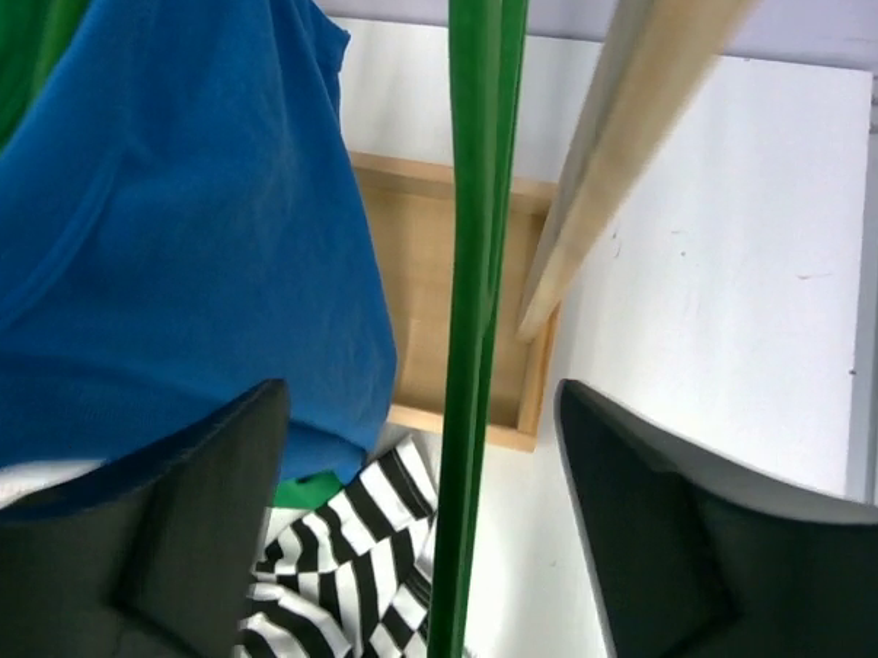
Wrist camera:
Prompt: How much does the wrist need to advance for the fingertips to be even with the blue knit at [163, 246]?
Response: about 3.5 centimeters

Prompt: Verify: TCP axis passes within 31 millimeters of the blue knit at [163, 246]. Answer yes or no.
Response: no

